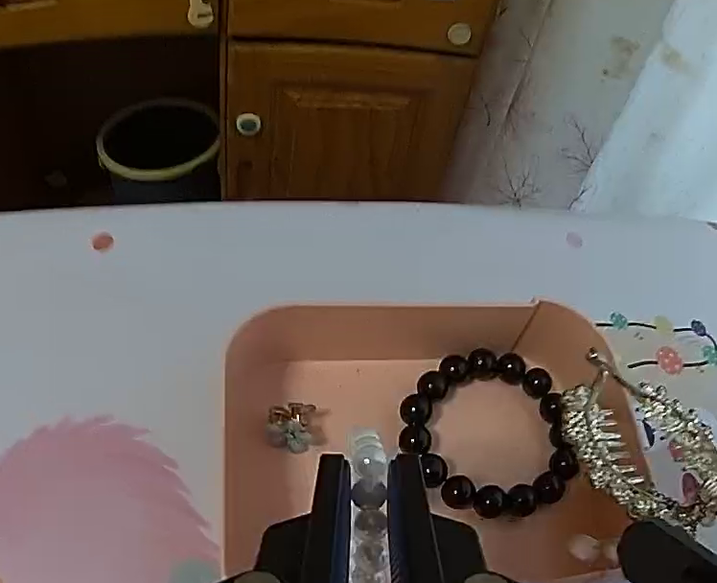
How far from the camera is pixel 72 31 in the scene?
621 mm

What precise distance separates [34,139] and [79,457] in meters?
1.13

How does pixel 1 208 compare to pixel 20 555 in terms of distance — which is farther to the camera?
pixel 1 208

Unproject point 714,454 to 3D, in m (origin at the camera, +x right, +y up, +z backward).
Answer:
(0.116, -0.051, -0.162)

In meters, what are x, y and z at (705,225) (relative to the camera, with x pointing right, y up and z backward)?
(0.279, 0.056, -0.417)

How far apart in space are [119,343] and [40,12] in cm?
55.5

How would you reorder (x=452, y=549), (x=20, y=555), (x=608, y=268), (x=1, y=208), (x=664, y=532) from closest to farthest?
(x=452, y=549) < (x=664, y=532) < (x=20, y=555) < (x=608, y=268) < (x=1, y=208)

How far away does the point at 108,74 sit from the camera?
1042mm

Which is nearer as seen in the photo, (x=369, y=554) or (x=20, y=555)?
(x=369, y=554)

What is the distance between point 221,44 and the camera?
69.3 cm

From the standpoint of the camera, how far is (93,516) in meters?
0.22

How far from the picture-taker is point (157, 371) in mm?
272

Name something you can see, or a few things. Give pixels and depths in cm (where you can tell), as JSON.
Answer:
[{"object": "cartoon-print table", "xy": [26, 347], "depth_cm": 26.7}, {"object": "bin", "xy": [160, 146], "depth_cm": 103.6}, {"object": "black bead bracelet", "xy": [491, 433]}, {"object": "clear bead bracelet", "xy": [366, 443]}, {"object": "small earring", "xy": [291, 421], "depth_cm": 25.5}, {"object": "pink tray", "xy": [256, 366], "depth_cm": 26.3}]

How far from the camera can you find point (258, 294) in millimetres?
309

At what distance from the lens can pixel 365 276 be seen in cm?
32.7

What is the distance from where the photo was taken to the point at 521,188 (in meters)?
0.68

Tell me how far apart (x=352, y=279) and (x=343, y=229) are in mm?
37

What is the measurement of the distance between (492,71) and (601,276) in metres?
0.48
